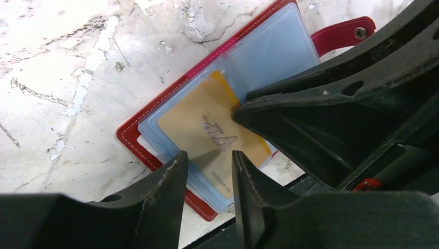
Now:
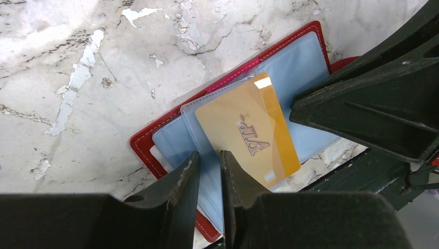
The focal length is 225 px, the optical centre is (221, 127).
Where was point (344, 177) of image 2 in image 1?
hidden
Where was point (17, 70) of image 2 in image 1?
[37, 52]
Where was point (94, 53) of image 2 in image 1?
[109, 38]
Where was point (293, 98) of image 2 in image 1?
moved
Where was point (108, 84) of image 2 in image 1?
[121, 68]
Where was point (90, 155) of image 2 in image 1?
[103, 136]
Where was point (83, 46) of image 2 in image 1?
[99, 31]
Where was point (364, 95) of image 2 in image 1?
moved
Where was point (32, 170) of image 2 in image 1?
[48, 150]
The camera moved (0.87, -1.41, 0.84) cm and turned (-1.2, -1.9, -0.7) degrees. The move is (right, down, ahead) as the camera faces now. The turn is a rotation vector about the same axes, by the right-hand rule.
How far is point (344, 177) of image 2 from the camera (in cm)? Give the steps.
Same point in image 1: hidden, so can't triangulate
Depth by eye ≈ 24.2 cm
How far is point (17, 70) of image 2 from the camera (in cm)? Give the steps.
Same point in image 1: (37, 52)
Lens distortion: small
Without the rotation = (37, 52) rotated by (1.2, 1.9, 0.7) degrees = (49, 47)
Parallax in x = 49 − 17 = 32 px
Pixels from centre = 49 − 221 = -172 px
Depth = (focal length × move right − pixels from centre × move ahead) / parallax = (225 × 0.87 − (-172) × 0.84) / 32 = (195.75 − (-144.48)) / 32 = 340.23 / 32 = 10.6 cm
